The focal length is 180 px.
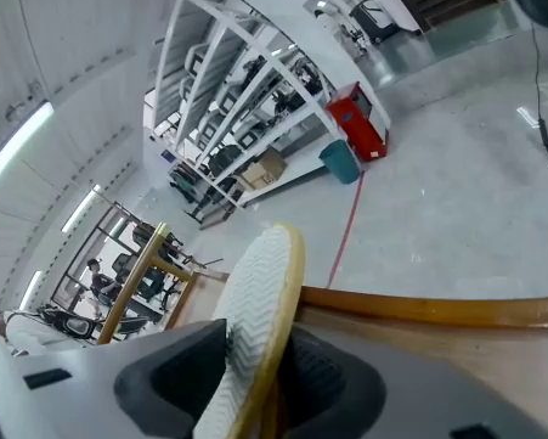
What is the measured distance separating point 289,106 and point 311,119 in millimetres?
558

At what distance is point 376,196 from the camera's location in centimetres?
110.7

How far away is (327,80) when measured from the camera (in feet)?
4.558

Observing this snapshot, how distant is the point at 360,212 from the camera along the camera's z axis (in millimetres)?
1125

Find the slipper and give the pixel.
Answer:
(252, 318)

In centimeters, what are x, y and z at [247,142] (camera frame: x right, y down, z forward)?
(-28.4, -85.3, 196.1)

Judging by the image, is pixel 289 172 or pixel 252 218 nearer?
pixel 289 172

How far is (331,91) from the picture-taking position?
1409 millimetres

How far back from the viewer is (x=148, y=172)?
4.644m

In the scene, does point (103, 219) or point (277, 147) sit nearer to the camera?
point (277, 147)

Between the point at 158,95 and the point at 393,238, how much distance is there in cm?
241.2

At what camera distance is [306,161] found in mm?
1811

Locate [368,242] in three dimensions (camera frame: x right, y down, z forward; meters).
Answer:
(0.510, 0.118, 0.942)

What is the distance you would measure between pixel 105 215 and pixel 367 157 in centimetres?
583.6

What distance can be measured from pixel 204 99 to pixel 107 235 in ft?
15.217

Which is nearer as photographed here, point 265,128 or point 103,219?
point 265,128

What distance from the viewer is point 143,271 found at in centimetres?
33.8

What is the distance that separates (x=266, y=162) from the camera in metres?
1.954
